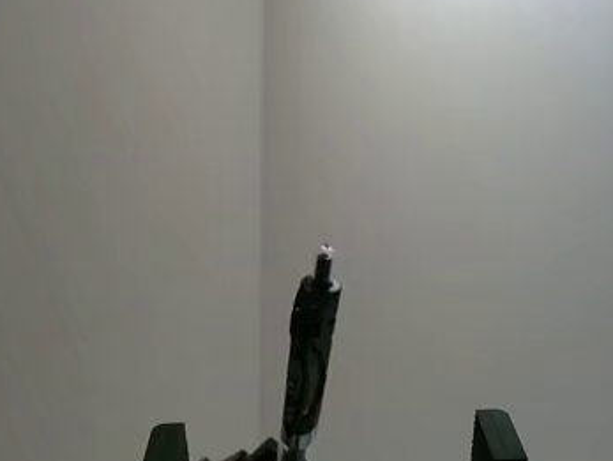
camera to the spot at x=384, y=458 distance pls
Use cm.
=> About 80.6 centimeters
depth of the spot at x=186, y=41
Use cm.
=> About 89.4 centimeters
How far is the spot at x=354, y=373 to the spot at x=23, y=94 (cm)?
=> About 49.5 centimeters
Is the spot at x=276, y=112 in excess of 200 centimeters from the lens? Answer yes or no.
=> No
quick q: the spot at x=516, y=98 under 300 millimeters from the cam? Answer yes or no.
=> No
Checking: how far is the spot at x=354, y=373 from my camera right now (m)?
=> About 0.857 meters
